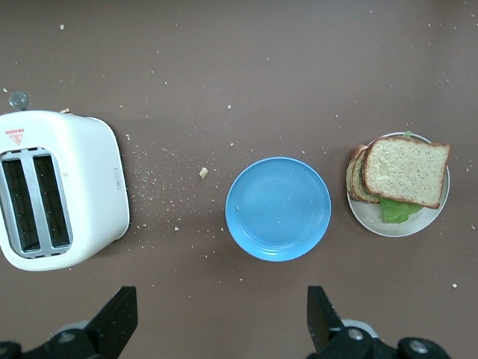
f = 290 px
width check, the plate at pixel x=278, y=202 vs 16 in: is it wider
No.
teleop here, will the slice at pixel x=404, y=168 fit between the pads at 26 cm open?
Yes.
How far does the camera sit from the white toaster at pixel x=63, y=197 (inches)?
I'd estimate 15 in.
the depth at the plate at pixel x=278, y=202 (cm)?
Depth: 56 cm.
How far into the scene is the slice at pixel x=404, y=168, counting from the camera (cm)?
It's roughly 49 cm from the lens.
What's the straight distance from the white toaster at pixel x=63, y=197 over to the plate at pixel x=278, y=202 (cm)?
Around 35 cm.
